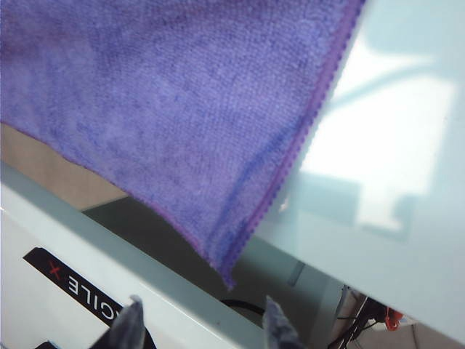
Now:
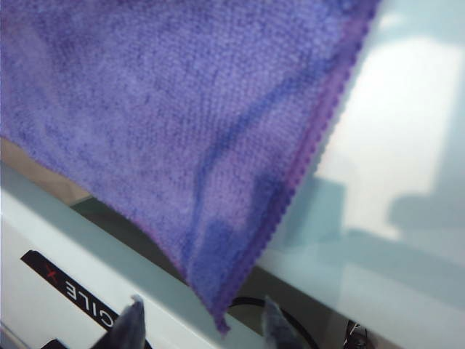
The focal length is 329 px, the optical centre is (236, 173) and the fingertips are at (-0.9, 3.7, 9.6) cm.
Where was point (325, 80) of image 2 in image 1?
[316, 80]
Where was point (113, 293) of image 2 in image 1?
[117, 286]
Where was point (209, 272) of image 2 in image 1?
[219, 237]
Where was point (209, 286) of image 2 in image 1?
[219, 247]
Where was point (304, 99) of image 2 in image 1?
[300, 95]
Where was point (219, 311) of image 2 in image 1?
[228, 265]
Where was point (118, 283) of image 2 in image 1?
[122, 276]
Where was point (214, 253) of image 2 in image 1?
[223, 223]
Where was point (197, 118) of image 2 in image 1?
[216, 112]
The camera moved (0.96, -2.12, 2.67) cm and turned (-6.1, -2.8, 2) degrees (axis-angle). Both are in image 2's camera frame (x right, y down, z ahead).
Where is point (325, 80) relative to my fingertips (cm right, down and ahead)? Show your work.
Match in image 1: (316, 80)
Lens distortion: small
Corrected for the turn = (316, 80) rotated by (6.1, 2.8, -2) degrees = (333, 36)
Shift in y = 36 - 80 = -44 px
Pixels from centre = 36 - 173 = -137 px
Depth = (focal length × move down - pixels from centre × move ahead) / shift = (329 × (-2.12) - (-137) × 2.67) / (-44) = (-697.48 - (-365.79)) / (-44) = -331.69 / (-44) = 7.5 cm
Right of the camera = (x - centre x) × depth / focal length = (325 - 236) × 7.5 / 329 = 2.0 cm
Down from the camera = (y - centre y) × depth / focal length = (80 - 173) × 7.5 / 329 = -2.1 cm
From the fingertips = (right, down, depth) - fingertips = (2.0, -2.1, 7.5) - (-0.9, 3.7, 9.6) = (2.9, -5.8, -2.1) cm
Would closing now pinch that exact spot? no
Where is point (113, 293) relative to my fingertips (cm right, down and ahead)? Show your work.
Match in image 1: (117, 286)
Lens distortion: small
Corrected for the turn = (117, 286) rotated by (6.1, 2.8, -2) degrees = (141, 250)
Shift in y = 250 - 293 = -43 px
Pixels from centre = 250 - 173 = 77 px
Depth = (focal length × move down - pixels from centre × move ahead) / shift = (329 × (-2.12) - 77 × 2.67) / (-43) = (-697.48 - 205.59) / (-43) = -903.07 / (-43) = 21.0 cm
Right of the camera = (x - centre x) × depth / focal length = (113 - 236) × 21.0 / 329 = -7.9 cm
Down from the camera = (y - centre y) × depth / focal length = (293 - 173) × 21.0 / 329 = 7.7 cm
From the fingertips = (right, down, depth) - fingertips = (-7.9, 7.7, 21.0) - (-0.9, 3.7, 9.6) = (-7.0, 4.0, 11.4) cm
Would closing now pinch that exact spot? no
